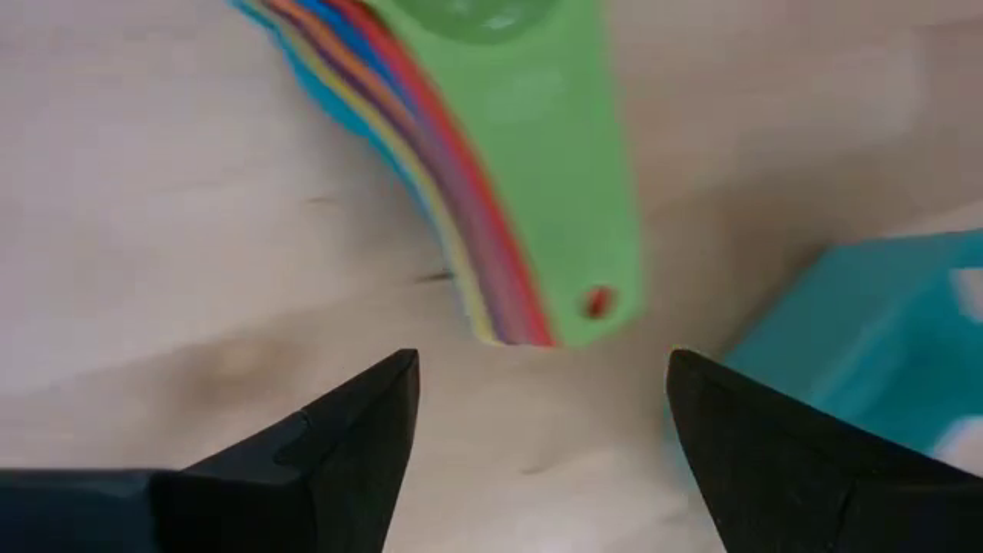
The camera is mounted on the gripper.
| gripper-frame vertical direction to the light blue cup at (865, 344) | down |
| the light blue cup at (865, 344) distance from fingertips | 5.7 in |
